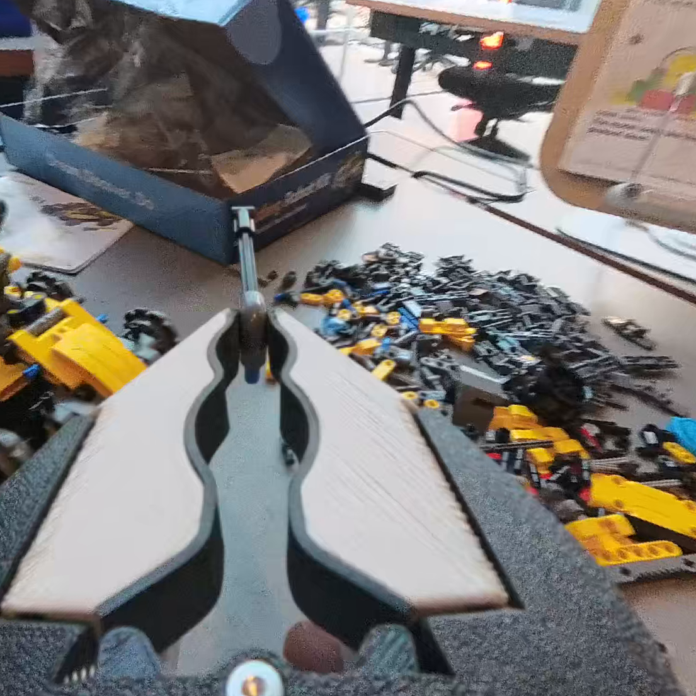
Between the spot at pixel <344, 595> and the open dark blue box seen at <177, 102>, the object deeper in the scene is the open dark blue box seen at <177, 102>.
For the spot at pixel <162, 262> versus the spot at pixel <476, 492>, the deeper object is the spot at pixel <162, 262>.
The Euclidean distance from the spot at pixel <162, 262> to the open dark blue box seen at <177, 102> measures 18.3 cm.
